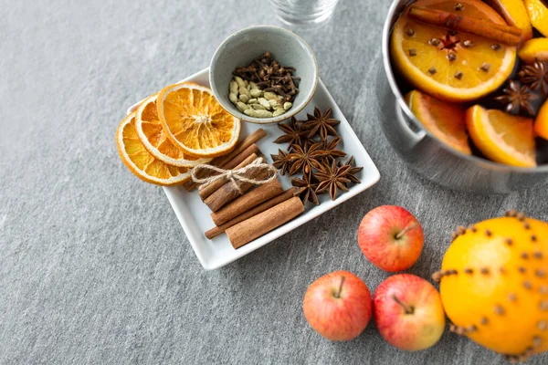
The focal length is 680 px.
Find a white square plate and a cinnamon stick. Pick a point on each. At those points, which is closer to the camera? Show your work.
White square plate: at (267, 145), depth: about 56.3 cm
Cinnamon stick: at (468, 25), depth: about 49.0 cm
Comparison: 49.0 < 56.3
Answer: cinnamon stick
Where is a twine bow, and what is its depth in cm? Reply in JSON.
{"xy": [234, 173], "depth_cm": 53.8}
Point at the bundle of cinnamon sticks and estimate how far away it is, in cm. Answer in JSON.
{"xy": [247, 198], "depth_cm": 54.2}
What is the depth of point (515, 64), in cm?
49.0
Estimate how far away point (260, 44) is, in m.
0.55
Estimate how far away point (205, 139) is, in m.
0.54
